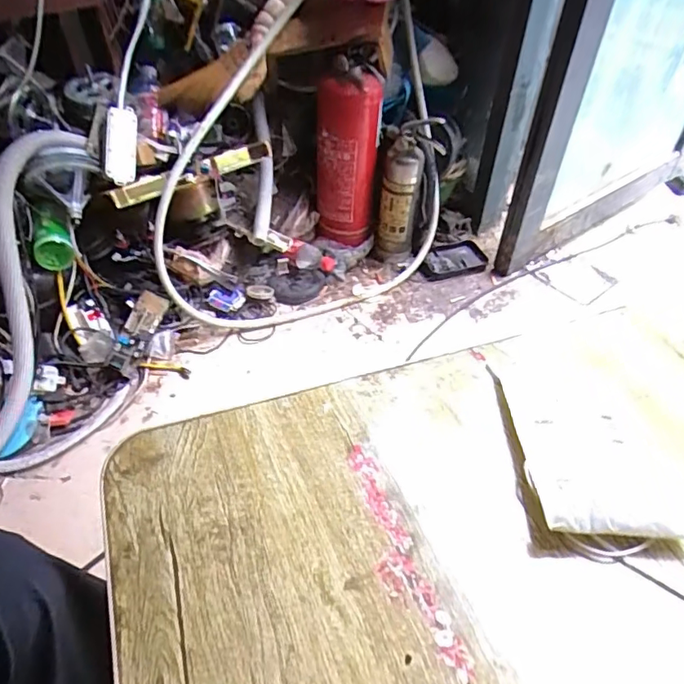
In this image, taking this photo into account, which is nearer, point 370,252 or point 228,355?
point 228,355

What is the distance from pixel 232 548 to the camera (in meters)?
0.37

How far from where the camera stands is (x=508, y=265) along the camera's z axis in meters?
1.35

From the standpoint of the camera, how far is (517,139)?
1.37m

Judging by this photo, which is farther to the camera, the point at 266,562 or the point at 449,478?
the point at 449,478

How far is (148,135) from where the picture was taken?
1.14 m

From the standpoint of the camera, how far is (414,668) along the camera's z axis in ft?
1.04

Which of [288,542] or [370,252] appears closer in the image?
[288,542]

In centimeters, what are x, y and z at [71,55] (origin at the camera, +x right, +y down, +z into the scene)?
(-54.2, -57.5, 107.0)

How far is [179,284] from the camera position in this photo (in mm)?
1138

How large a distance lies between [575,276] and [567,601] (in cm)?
121.2

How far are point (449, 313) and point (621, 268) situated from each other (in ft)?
1.82

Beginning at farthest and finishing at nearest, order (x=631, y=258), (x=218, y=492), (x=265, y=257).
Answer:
(x=631, y=258), (x=265, y=257), (x=218, y=492)

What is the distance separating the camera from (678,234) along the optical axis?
1616mm

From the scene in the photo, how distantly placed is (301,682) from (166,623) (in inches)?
3.58

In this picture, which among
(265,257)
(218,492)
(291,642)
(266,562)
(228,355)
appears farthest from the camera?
(265,257)

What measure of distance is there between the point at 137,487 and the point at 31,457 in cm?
67.6

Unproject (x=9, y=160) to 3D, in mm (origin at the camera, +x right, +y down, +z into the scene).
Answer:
(-618, -337, 992)

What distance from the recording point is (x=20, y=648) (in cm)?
33.6

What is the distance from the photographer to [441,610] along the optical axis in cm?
34.2

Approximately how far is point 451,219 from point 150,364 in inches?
34.86

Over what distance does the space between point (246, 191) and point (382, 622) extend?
108.8 centimetres

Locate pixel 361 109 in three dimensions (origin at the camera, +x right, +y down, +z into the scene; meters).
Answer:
(0.042, -0.508, 1.167)
